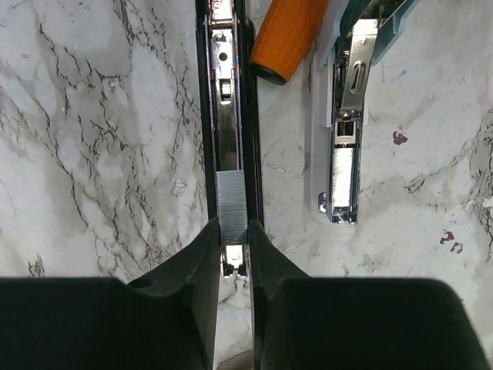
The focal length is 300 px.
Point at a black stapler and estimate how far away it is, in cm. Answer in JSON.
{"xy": [231, 100], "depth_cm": 15.4}
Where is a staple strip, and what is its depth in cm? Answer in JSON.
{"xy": [231, 196], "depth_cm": 13.5}
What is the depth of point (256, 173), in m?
0.167
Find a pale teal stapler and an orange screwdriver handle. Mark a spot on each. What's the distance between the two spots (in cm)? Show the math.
Pale teal stapler: at (343, 154), depth ≈ 16.2 cm
Orange screwdriver handle: at (290, 35), depth ≈ 14.6 cm
Offset in the image plane ≈ 6.4 cm
Depth offset = 16.2 − 14.6 = 1.6 cm
Total distance = √(offset in the image plane² + depth offset²) = √(6.4² + 1.6²) = 6.6 cm
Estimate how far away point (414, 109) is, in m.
0.179
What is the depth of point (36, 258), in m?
0.214
